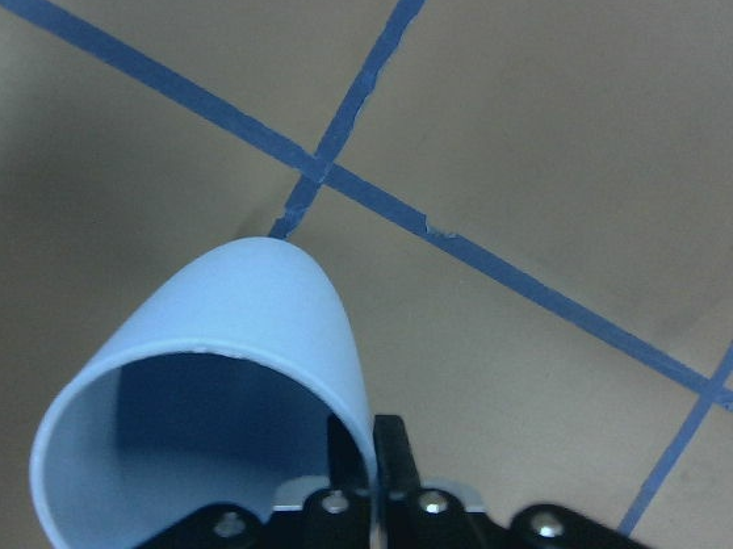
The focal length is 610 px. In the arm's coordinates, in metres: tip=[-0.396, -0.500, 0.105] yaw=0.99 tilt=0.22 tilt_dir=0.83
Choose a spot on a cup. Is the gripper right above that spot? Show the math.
Cup: at (202, 405)
Going straight down, the gripper lands at: (291, 332)
Gap right in the picture ≈ -0.040 m
Gap up in the picture ≈ -0.008 m
Picture right, in the arm's axes = (cos(yaw), sin(yaw)) = (cos(0.99), sin(0.99)) = (0.549, 0.836)
Picture up, in the arm's axes = (-sin(yaw), cos(yaw)) = (-0.836, 0.549)
Move = gap right × picture right + gap up × picture up = -0.040 × (0.549, 0.836) + (-0.008) × (-0.836, 0.549) = (-0.015, -0.038) m
Goal = tip + move = (-0.396, -0.500) + (-0.015, -0.038) = (-0.411, -0.538) m
Distance to move = √((-0.015)² + (-0.038)²) = 0.041 m
Lined up (within 0.02 m)? 0.041 ≥ 0.02, so no
